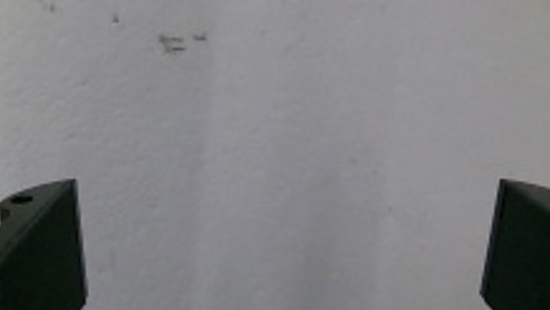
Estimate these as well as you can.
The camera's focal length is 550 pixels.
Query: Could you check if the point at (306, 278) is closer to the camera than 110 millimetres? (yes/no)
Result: no
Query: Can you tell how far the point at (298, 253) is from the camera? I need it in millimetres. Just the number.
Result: 182
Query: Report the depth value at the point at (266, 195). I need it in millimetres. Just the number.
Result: 183
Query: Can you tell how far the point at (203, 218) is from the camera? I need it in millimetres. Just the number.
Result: 183
